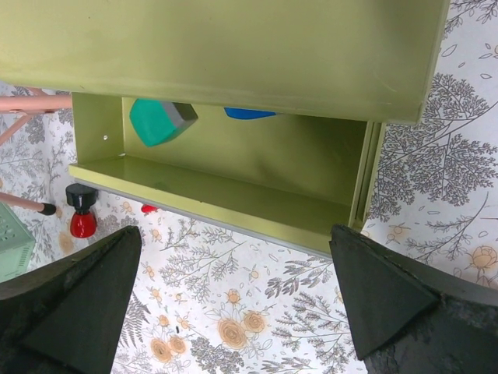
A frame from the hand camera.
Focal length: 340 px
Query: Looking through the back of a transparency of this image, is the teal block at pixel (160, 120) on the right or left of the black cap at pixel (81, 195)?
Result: left
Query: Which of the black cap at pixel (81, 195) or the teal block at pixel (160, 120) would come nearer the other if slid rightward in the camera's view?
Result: the black cap
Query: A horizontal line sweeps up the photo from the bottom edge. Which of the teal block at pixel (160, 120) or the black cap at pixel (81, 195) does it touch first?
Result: the black cap
